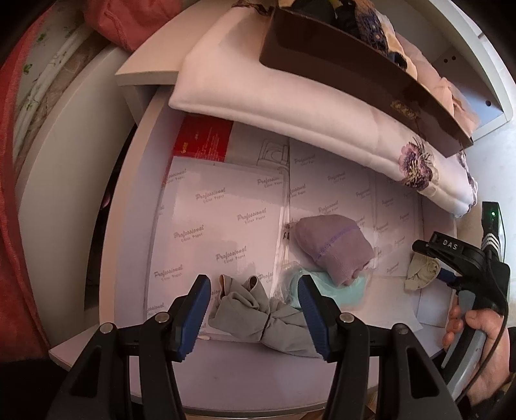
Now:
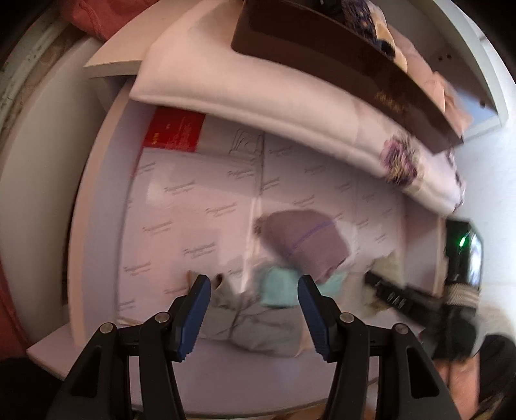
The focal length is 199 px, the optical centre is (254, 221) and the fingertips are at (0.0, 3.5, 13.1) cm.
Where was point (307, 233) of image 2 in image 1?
[332, 237]
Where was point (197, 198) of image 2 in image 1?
[228, 204]
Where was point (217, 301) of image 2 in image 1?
[250, 304]
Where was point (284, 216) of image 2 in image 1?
[311, 221]
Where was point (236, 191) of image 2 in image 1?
[265, 198]
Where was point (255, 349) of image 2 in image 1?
[287, 350]
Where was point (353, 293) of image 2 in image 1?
[376, 295]
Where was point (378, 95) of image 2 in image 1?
[393, 104]
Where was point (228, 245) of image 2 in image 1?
[258, 250]
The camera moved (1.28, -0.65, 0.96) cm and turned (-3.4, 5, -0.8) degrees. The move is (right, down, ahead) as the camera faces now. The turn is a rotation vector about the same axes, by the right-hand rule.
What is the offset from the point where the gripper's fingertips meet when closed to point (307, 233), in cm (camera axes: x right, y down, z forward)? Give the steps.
Match in image 1: (332, 237)
Lens distortion: small
Corrected for the turn = (332, 237) rotated by (3.4, -5, 0.8) degrees = (312, 226)
Disparity in y = 226 - 233 = -7 px, too small to triangulate
Estimated depth ≈ 17.7 cm
Right of the camera = (x - centre x) * depth / focal length = (307 - 254) * 17.7 / 199 = 4.7 cm
Down from the camera = (y - centre y) * depth / focal length = (233 - 221) * 17.7 / 199 = 1.1 cm
From the fingertips = (right, down, depth) - fingertips = (4.7, 1.1, 17.7) - (0.0, 3.5, 13.1) = (4.7, -2.4, 4.6) cm
Would closing now pinch that exact spot? no
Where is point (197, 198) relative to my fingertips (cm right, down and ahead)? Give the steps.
Match in image 1: (228, 204)
Lens distortion: too large to triangulate
Estimated depth ≈ 20.2 cm
Right of the camera ≈ -5.9 cm
Down from the camera ≈ -2.5 cm
From the fingertips = (right, down, depth) - fingertips = (-5.9, -2.5, 20.2) - (0.0, 3.5, 13.1) = (-5.9, -6.0, 7.1) cm
Would closing now pinch that exact spot? no
